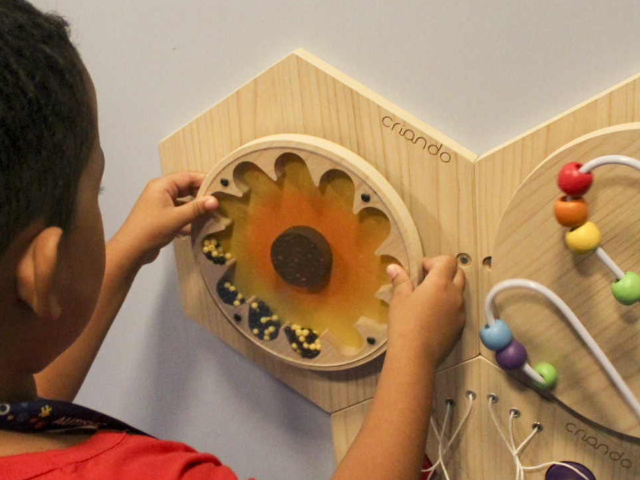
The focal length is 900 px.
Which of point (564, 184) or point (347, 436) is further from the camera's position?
point (347, 436)

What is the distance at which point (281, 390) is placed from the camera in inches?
32.6

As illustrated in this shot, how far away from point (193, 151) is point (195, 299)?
0.45ft

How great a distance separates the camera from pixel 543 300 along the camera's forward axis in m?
0.66

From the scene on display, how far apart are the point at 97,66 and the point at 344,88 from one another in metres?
0.24

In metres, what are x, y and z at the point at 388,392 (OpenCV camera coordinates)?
(0.05, 0.10, 0.61)

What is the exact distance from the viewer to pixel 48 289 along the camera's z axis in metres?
0.46

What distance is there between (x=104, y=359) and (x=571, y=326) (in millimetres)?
479

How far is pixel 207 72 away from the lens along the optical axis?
75 centimetres

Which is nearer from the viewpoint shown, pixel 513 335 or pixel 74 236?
pixel 74 236

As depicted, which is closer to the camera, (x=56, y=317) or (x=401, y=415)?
(x=56, y=317)

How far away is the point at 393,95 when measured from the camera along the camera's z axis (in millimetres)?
689

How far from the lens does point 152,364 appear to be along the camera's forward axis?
35.0 inches

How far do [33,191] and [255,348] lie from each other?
38 cm

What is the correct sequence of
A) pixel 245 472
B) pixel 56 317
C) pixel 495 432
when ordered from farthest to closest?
pixel 245 472 > pixel 495 432 > pixel 56 317

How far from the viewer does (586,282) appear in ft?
2.10

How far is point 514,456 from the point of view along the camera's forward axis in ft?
2.36

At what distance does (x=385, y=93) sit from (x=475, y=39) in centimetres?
8

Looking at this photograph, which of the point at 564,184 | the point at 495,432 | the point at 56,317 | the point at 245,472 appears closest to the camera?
the point at 56,317

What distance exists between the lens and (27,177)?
17.6 inches

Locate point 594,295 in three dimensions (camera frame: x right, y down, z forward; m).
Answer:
(0.19, 0.04, 0.64)

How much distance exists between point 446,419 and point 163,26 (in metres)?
0.40

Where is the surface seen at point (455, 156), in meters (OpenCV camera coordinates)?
(0.10, -0.06, 0.67)
